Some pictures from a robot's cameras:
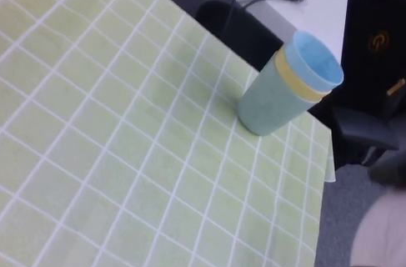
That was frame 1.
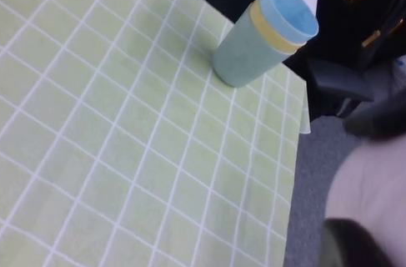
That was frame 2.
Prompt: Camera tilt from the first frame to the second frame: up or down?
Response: Down

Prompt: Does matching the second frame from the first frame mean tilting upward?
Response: No

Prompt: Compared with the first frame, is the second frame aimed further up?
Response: No

